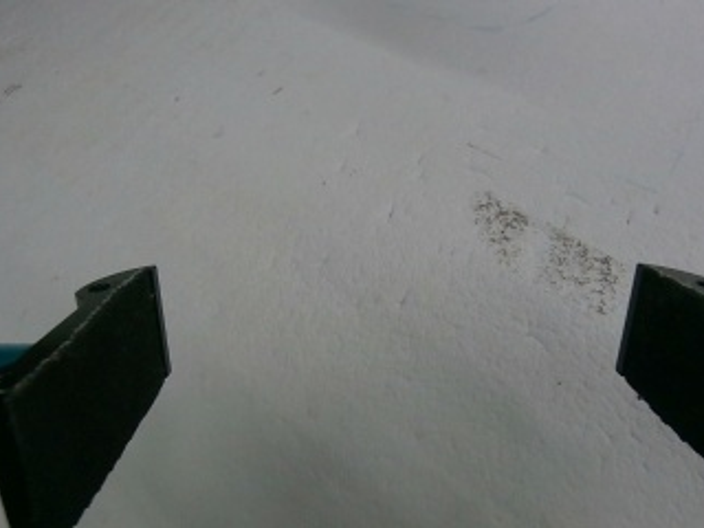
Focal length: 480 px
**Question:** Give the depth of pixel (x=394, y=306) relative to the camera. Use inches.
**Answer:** Approximately 5.8 in

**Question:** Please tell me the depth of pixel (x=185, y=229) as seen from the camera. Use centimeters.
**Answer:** Approximately 16.8 cm

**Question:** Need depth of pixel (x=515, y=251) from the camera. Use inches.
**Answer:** Approximately 6.1 in

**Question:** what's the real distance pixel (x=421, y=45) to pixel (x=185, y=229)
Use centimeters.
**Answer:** Approximately 13.0 cm

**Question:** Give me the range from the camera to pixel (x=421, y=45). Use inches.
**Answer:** Approximately 8.3 in

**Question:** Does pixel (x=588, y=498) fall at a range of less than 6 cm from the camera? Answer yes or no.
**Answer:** No

